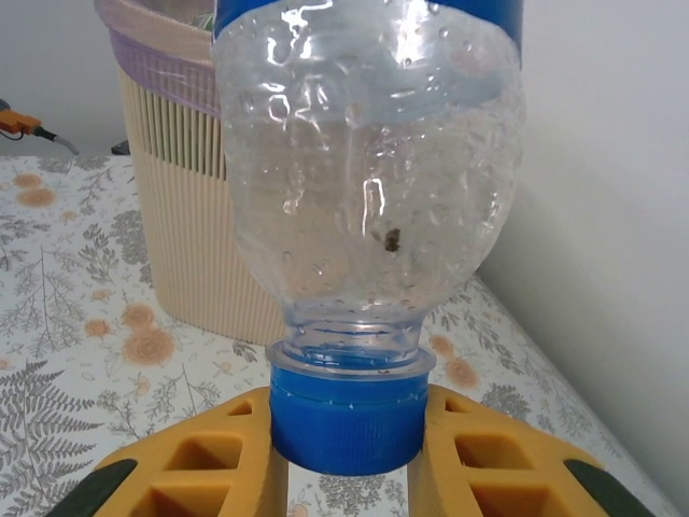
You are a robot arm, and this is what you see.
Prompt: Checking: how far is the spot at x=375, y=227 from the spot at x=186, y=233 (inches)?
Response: As the crow flies, the spot at x=375, y=227 to the spot at x=186, y=233 is 12.6 inches.

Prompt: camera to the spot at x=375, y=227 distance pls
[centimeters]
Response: Measured from the camera, the spot at x=375, y=227 is 7.1 centimeters away.

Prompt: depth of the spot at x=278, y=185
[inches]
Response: The camera sees the spot at x=278, y=185 at a depth of 2.9 inches.

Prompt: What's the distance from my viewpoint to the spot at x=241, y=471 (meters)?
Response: The spot at x=241, y=471 has a depth from the camera of 0.061 meters.

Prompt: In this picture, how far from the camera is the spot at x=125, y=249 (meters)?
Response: Seen from the camera, the spot at x=125, y=249 lies at a depth of 0.508 meters.

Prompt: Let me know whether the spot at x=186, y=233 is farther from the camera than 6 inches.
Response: Yes

